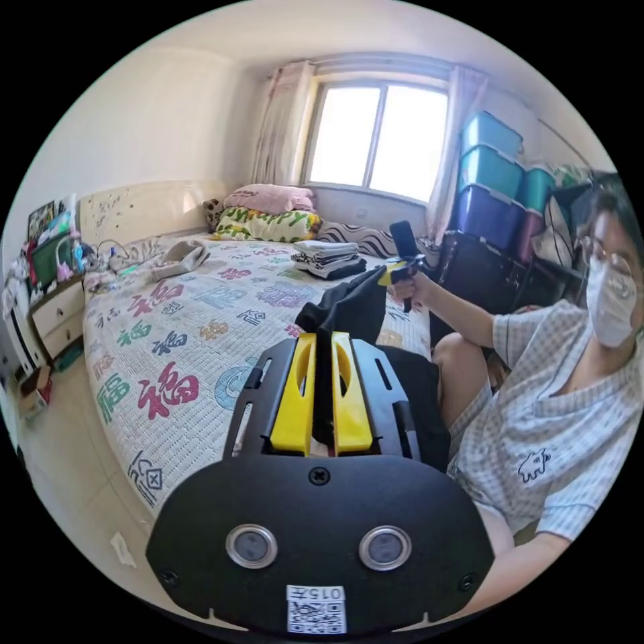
Is the point at (217, 441) nearer to the camera than the point at (334, 264), or the other way round? Answer: The point at (217, 441) is nearer the lens.
hey which is further back, the point at (402, 208) or the point at (400, 316) Answer: My answer is the point at (402, 208).
Is it the case that the point at (201, 326) lies farther from the camera than the point at (364, 192)? Write 1 for yes and 0 for no. Answer: 0
If I'm looking through this camera, how far away is the point at (206, 223)? Answer: I'd estimate 67.5 inches.
